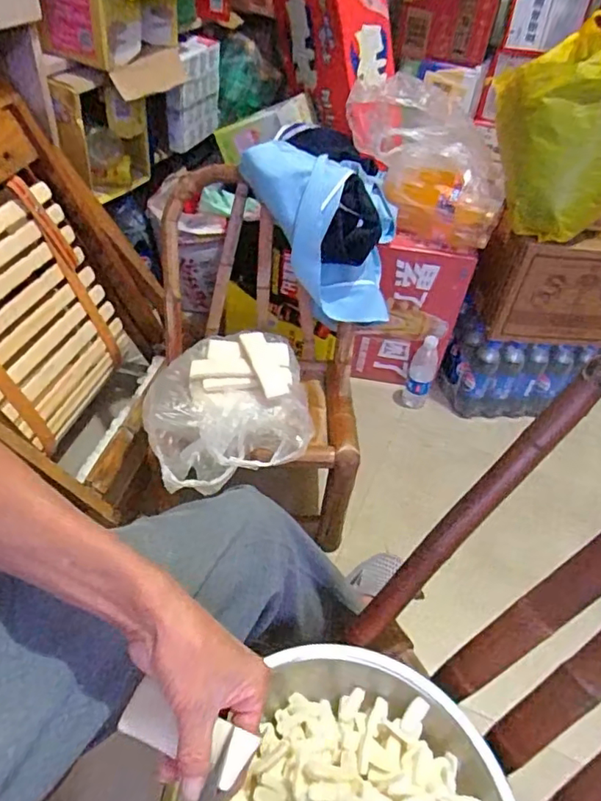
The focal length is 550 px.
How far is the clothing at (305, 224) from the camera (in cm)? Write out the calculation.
Endpoints: (281, 140), (379, 324)
Real size ≈ 37.1 cm
Apparent size = √((379 - 281)² + (324 - 140)²) = 208 px
Distance from the camera = focal length × real size / apparent size = 550 × 37.1 / 208 = 98.1 cm
